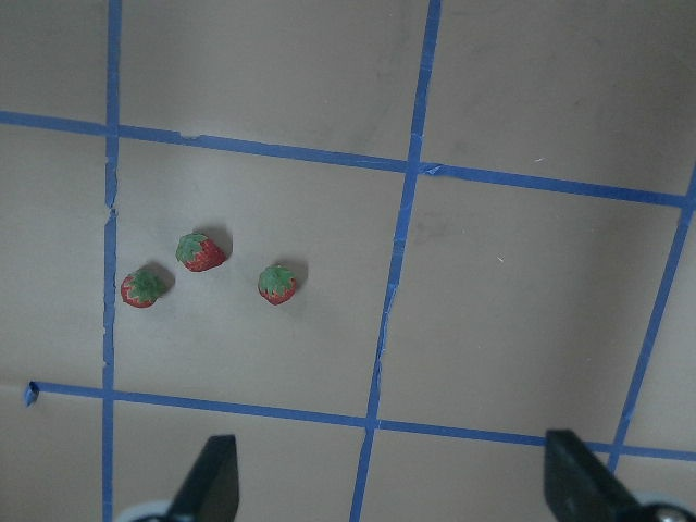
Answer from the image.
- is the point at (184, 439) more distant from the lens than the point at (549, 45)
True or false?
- true
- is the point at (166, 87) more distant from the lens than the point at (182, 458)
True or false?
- false
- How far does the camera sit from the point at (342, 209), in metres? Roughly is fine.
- 0.42 metres, roughly.
